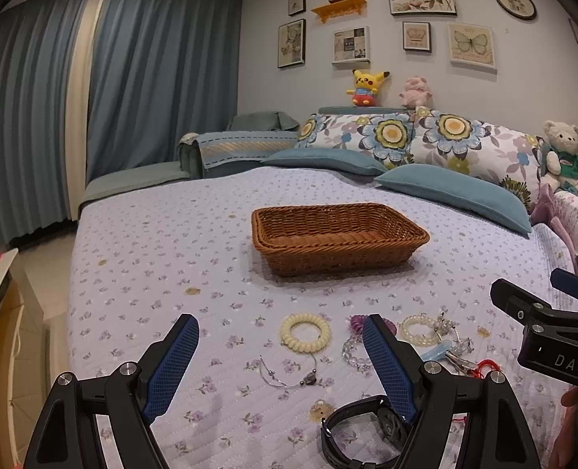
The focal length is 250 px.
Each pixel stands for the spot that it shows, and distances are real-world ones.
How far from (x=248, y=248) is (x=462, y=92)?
1399mm

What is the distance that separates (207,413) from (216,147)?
1.262 meters

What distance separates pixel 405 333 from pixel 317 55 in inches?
78.20

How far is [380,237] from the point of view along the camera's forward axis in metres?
0.485

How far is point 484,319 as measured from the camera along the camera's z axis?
24.7 cm

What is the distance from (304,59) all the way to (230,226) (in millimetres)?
1787

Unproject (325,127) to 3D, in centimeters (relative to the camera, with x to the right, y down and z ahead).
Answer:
(21.3, -62.6, 133.4)

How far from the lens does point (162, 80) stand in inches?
70.05

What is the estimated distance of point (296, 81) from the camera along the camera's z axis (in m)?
1.762

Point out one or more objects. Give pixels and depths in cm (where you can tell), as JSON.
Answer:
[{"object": "cream coil bracelet", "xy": [306, 332]}, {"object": "wicker basket", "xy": [340, 241]}, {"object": "black watch", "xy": [362, 437], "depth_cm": 13.4}]

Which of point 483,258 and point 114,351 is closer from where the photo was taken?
point 114,351

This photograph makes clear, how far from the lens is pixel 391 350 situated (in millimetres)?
82

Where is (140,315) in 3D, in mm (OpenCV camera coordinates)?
(-181, 96, 251)

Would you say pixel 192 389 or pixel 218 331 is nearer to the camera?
pixel 192 389

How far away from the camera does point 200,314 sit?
0.267m

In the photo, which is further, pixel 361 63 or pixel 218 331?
pixel 361 63

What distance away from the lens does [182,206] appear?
2.317 feet

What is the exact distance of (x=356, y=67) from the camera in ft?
4.474
